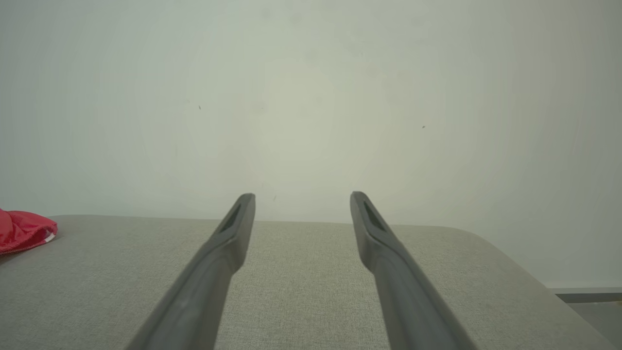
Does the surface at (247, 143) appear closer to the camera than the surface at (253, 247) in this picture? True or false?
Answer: False.
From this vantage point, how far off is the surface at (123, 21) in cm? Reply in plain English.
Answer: I'd say 56.8 centimeters.
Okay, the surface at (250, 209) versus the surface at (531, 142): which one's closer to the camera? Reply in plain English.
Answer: The surface at (250, 209) is closer.
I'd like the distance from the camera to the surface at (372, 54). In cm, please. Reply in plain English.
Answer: That's 56.3 centimeters.
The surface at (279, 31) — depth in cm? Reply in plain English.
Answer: The camera is 56.0 centimeters from the surface at (279, 31).
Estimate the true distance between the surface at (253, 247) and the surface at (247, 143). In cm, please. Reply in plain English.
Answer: That's roughly 32.9 centimeters.
